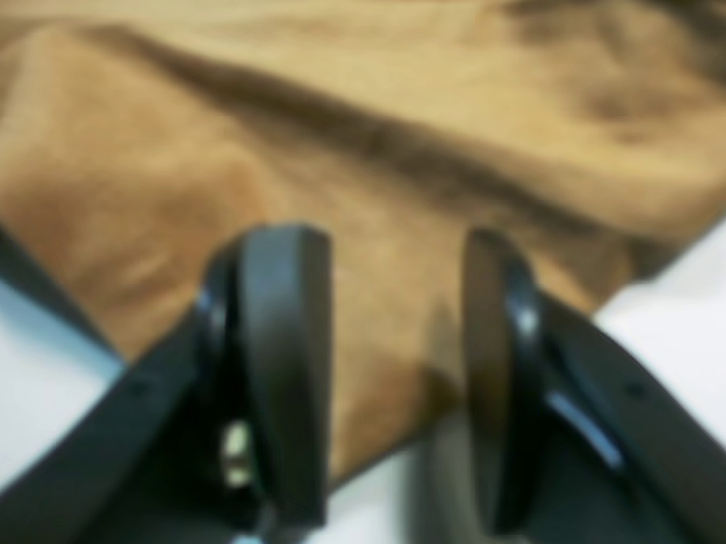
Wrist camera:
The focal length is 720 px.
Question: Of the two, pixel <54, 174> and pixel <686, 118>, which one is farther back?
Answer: pixel <54, 174>

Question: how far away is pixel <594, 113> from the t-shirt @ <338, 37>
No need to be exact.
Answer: 4 centimetres

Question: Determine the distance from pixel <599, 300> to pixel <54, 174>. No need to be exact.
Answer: 9 centimetres

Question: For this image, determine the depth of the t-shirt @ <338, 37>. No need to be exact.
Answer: 13 centimetres

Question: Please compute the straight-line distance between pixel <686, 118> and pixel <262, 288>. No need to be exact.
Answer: 7 centimetres

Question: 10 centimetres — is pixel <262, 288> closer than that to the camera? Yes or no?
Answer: yes

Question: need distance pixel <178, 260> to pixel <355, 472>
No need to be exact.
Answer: 5 centimetres

